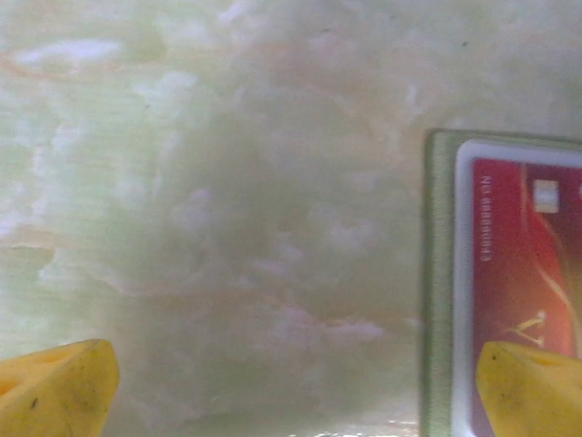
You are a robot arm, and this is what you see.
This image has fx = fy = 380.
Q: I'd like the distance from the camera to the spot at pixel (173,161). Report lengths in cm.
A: 11.7 centimeters.
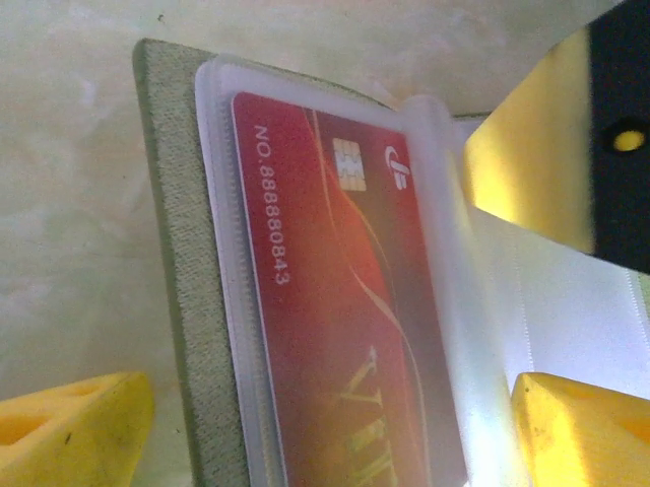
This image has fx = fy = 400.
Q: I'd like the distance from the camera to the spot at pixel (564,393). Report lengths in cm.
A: 7.7 centimeters.
